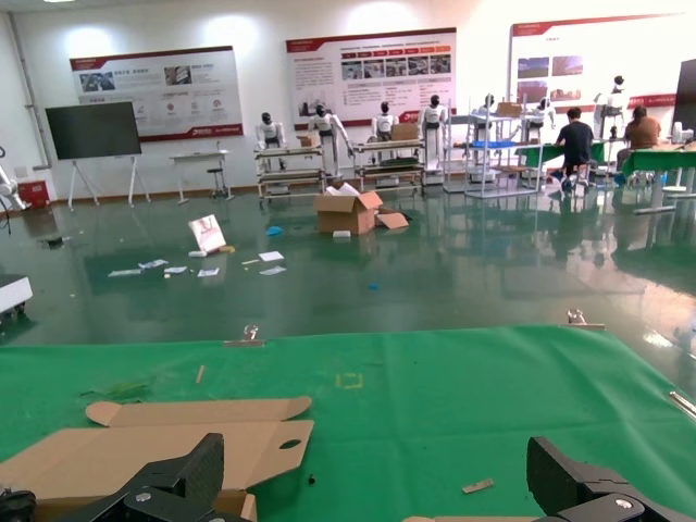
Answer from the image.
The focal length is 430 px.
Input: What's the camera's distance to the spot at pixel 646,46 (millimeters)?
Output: Maybe 5949 millimeters.
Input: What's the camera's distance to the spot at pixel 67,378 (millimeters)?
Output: Maybe 676 millimeters.
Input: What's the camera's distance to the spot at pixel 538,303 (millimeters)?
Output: Maybe 2842 millimeters.
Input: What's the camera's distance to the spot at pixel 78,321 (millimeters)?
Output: Maybe 2810 millimeters.
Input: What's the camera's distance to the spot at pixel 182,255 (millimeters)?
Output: Maybe 4115 millimeters.
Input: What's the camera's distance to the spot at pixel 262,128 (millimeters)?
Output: Maybe 6554 millimeters.
